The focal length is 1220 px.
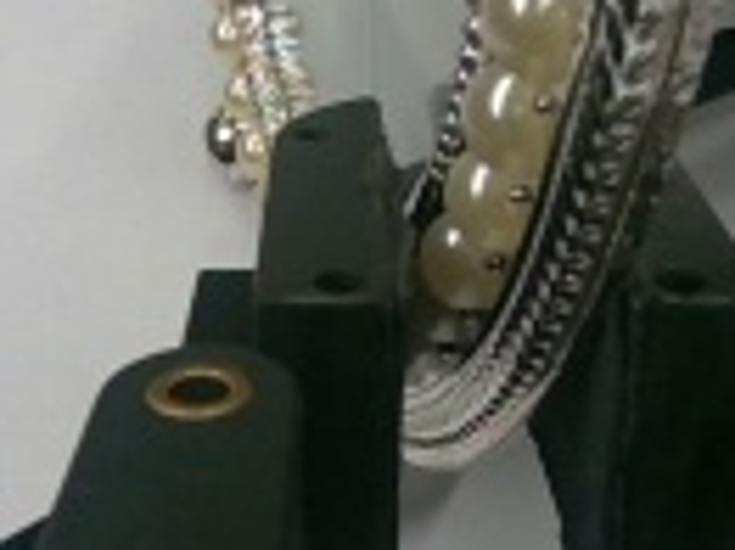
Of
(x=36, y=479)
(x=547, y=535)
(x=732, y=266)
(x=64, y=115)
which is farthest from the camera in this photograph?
(x=64, y=115)

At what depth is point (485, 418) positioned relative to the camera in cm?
9.7

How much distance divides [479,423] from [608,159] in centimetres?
2.8

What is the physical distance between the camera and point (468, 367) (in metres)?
0.096

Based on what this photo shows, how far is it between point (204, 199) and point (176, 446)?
0.113 meters

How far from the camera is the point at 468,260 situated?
0.302ft

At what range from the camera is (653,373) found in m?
0.083

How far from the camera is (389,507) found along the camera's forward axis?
0.088m

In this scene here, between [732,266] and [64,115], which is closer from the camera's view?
[732,266]

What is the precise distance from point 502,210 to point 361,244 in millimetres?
11

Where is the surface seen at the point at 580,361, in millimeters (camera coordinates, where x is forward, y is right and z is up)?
(93, 16, -7)

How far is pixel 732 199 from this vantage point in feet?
0.504

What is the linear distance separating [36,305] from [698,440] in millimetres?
122

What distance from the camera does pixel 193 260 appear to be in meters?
0.177

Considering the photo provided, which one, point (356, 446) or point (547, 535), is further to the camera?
point (547, 535)

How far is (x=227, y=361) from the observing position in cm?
8.1

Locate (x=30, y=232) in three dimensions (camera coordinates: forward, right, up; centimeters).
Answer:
(19.1, -5.3, 0.7)

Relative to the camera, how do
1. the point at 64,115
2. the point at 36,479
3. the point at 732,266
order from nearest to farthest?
1. the point at 732,266
2. the point at 36,479
3. the point at 64,115

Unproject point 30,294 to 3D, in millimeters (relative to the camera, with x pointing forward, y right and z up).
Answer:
(185, -51, -3)

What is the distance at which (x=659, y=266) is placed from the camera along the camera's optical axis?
3.36 inches
